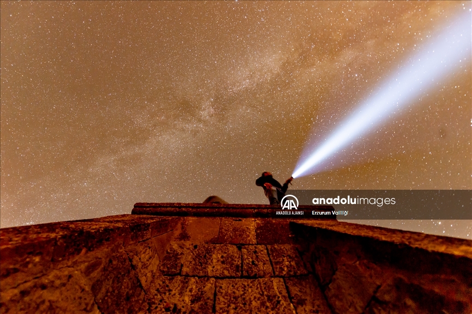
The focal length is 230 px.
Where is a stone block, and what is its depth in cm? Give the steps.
Position in the image: (252, 296)
Opposite edges: (216, 294), (288, 298)
Apparent size = sqrt((288 - 216)^2 + (298 - 294)^2) = 72 px
Actual size: about 57.0 cm
Depth = focal length * actual size / apparent size = 230 * 57.0 / 72 = 182.1 cm
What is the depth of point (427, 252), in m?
1.375
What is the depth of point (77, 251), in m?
1.441
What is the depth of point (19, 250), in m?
1.185
